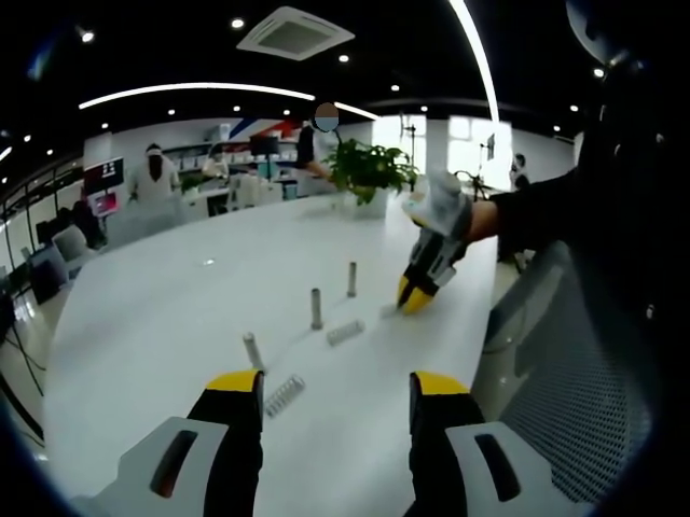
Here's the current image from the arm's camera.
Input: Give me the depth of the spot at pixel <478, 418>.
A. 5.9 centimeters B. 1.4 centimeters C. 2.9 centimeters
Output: A
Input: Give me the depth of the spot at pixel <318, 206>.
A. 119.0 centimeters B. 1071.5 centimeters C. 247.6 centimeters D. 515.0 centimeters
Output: A
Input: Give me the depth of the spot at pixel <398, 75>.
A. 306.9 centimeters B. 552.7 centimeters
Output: A
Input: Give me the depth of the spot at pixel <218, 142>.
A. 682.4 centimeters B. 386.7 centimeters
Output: B
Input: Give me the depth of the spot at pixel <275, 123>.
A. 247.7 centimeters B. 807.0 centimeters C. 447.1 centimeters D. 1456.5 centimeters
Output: C
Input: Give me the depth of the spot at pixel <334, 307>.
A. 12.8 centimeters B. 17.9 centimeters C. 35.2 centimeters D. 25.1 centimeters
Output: C
